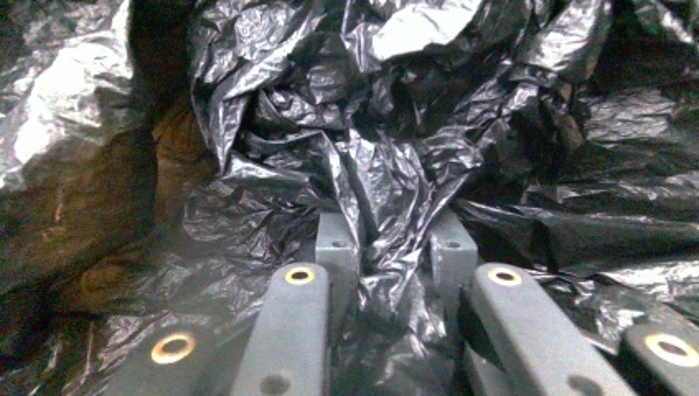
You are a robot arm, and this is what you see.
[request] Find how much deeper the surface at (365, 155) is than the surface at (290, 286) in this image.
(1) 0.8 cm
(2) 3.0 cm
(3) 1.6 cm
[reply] (2)
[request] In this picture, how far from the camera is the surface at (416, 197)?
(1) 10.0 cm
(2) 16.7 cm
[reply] (1)
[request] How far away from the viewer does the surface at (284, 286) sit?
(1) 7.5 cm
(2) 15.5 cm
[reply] (1)
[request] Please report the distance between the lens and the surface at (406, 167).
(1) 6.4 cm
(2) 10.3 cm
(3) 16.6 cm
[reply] (2)
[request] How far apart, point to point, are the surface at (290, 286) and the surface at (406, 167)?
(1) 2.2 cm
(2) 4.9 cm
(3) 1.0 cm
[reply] (2)
